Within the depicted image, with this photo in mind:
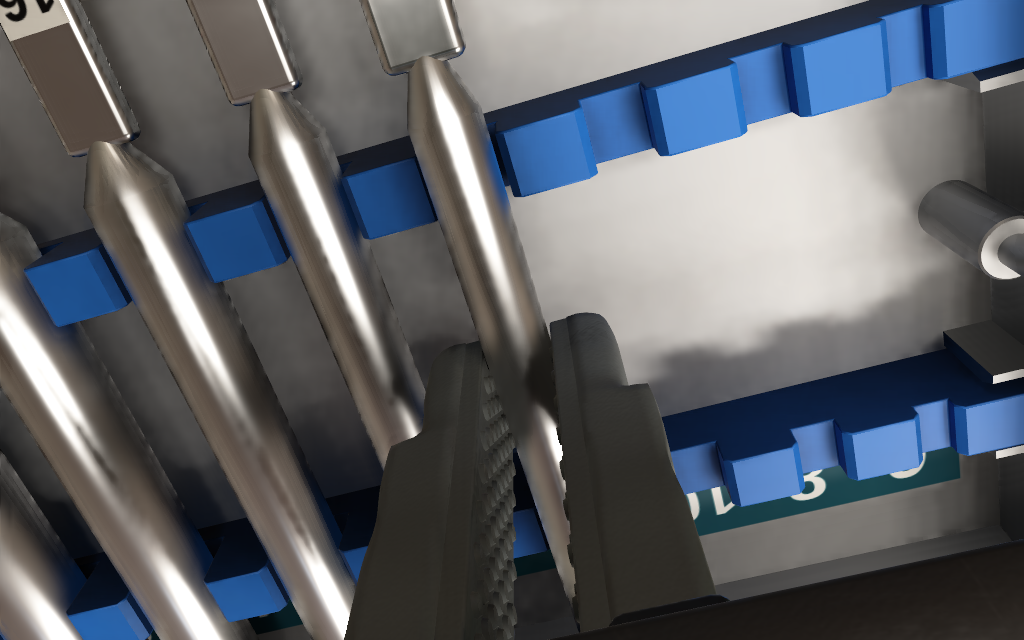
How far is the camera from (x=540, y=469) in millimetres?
148

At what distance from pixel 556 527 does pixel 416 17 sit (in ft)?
0.31

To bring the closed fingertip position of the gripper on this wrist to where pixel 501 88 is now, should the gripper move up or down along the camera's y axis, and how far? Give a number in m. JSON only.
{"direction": "up", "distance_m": 0.054}

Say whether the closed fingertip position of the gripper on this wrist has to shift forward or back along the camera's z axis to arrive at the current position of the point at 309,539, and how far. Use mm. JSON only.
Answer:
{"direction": "forward", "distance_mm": 19}

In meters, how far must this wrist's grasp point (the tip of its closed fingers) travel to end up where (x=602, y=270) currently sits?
0.03

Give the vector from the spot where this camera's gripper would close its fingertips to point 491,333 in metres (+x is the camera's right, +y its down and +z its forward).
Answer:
(-0.007, -0.008, -0.016)

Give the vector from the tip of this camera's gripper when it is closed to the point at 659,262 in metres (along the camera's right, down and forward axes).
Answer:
(0.027, -0.022, 0.016)

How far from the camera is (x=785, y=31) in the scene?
14.3cm

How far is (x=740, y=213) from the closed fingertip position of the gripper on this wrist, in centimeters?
5.5

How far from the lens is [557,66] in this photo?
0.498 feet

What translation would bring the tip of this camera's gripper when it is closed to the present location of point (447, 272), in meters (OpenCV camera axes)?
(-0.017, -0.020, 0.017)

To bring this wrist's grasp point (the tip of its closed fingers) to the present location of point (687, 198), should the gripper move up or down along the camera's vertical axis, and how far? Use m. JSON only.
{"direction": "up", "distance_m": 0.035}

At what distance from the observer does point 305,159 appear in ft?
0.45

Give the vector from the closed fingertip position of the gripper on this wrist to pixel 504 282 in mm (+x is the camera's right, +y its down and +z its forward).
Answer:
(-5, -16, -20)

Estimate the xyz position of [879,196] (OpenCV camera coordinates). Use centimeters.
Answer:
(7.4, -2.5, 16.2)

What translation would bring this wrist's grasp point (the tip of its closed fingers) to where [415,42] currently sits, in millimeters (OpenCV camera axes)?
(-18, -51, -33)

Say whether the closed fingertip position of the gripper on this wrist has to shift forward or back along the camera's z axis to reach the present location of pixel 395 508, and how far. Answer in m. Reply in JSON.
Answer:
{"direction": "back", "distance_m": 0.044}

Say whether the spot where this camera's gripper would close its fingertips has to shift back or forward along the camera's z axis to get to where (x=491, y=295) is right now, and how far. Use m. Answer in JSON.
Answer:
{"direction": "back", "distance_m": 0.020}
